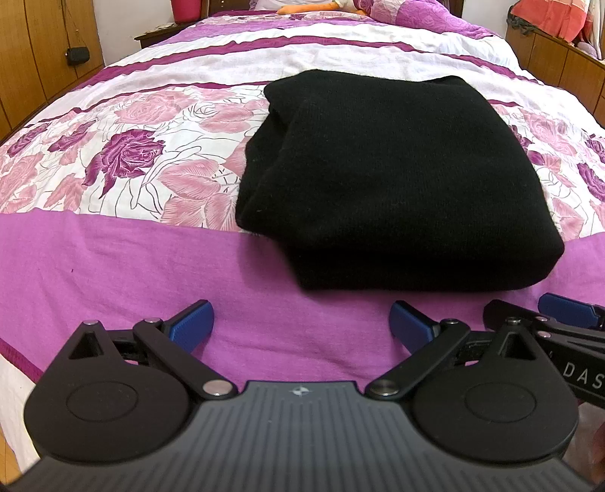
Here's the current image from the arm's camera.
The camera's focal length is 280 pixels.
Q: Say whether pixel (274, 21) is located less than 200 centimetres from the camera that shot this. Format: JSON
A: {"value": true}
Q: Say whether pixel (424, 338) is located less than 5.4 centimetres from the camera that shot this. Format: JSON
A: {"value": false}
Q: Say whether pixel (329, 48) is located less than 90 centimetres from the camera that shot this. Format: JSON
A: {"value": true}
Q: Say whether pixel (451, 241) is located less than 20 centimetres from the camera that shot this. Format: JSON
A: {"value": true}
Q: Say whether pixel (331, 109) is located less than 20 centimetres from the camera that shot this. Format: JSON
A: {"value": true}
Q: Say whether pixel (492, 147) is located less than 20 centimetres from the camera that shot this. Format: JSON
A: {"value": true}
